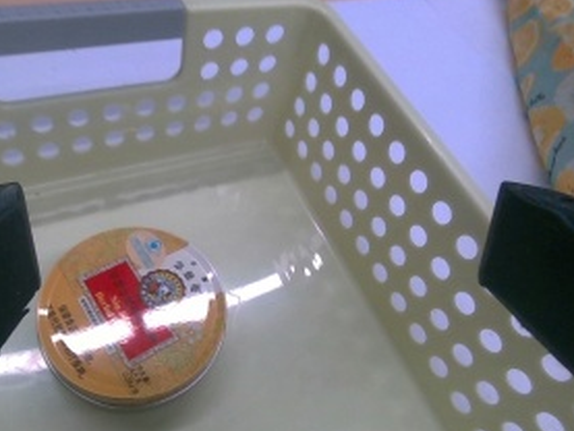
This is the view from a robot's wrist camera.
* **closer one (the basket, the round tin):** the round tin
* **the round tin at column 131, row 301 distance from the basket at column 264, row 152:** 122 mm
* **the round tin width estimate:** 68 mm
